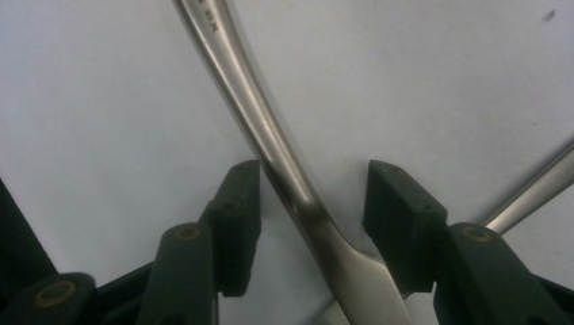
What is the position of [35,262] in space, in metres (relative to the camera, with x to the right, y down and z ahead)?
(-0.096, 0.038, 0.112)

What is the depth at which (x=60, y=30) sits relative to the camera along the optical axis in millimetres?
107

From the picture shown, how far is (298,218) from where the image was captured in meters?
0.109

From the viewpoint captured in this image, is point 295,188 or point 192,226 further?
point 295,188

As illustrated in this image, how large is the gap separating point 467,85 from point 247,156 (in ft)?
0.281

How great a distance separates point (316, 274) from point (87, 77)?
0.370ft

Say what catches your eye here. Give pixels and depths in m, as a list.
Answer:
- white tabletop (100, 88): 0.108 m
- curved silver metal utensil handle (270, 141): 0.108 m

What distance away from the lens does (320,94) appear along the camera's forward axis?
0.354 ft

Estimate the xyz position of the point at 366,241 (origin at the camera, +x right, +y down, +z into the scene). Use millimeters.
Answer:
(29, 29, 109)

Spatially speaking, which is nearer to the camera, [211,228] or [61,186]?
[211,228]

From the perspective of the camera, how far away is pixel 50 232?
0.111 meters

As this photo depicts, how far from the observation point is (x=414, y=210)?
66 mm

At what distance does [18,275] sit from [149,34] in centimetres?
10.5

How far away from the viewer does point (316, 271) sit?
112mm

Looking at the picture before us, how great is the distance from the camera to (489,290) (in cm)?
4.9

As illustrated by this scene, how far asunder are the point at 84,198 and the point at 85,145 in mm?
20

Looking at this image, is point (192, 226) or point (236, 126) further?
point (236, 126)

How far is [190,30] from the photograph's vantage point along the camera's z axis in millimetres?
107
